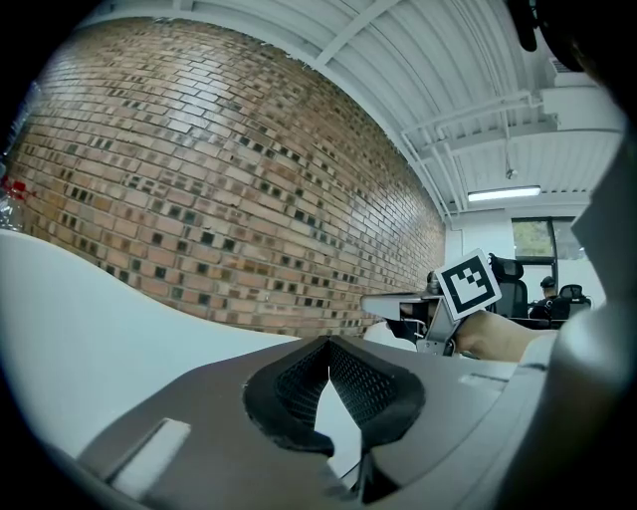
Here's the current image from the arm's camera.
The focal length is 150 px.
Q1. Judge whether pixel column 266, row 330 lies more than 40 centimetres away from the camera.
A1. Yep.

Q2. Find the depth of pixel column 270, row 258. Measure in centimeters. A rough figure will do. Don't use digits.
A2. Sixty-five centimetres.

Q3. Quick one: pixel column 302, row 255 or pixel column 350, row 325, which is farther out from the camera?
A3. Pixel column 350, row 325.

Q4. Compute the depth of pixel column 257, row 260 in camera coordinates. Measure in centimeters. A rough figure will do. Don't use digits.
A4. Sixty-one centimetres.

